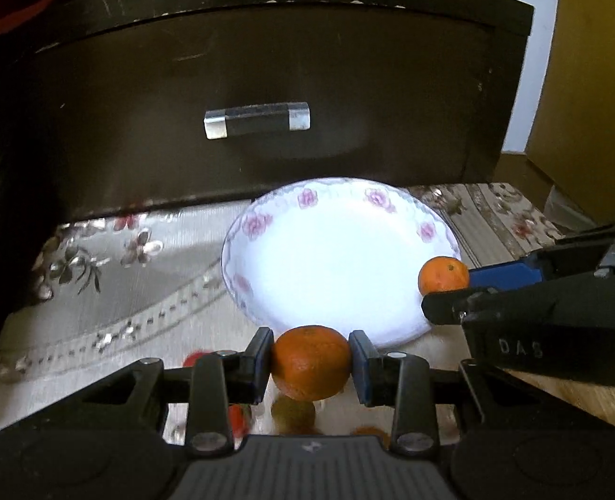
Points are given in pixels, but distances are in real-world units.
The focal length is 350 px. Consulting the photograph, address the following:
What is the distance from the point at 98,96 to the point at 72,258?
156 mm

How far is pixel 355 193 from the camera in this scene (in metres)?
0.319

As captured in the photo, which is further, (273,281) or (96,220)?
(96,220)

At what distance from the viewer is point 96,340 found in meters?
0.228

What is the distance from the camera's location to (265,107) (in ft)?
0.919

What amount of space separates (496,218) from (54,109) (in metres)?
0.449

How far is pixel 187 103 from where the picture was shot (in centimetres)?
27.0

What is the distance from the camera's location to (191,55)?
0.793 ft

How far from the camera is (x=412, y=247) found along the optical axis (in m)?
0.285

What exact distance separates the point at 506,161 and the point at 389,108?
69.8 cm

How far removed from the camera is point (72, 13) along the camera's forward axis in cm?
18.5

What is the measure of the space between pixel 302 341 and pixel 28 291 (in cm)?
29.4

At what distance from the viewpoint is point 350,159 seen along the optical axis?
0.334 metres

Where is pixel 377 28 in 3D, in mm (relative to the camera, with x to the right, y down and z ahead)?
(58, -186, 248)

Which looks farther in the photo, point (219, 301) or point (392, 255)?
point (392, 255)

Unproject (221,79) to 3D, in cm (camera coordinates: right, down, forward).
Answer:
(-7.2, -14.2, 26.2)

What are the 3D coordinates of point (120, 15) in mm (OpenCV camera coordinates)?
(-147, -185, 201)

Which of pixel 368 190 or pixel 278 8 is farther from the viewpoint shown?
pixel 368 190

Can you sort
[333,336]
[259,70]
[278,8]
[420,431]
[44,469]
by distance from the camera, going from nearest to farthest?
1. [44,469]
2. [420,431]
3. [333,336]
4. [278,8]
5. [259,70]

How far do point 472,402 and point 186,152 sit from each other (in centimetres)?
30.2

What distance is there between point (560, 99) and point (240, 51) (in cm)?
80.3

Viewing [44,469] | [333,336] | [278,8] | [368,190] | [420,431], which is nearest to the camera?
[44,469]

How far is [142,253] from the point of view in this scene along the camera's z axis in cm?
29.6
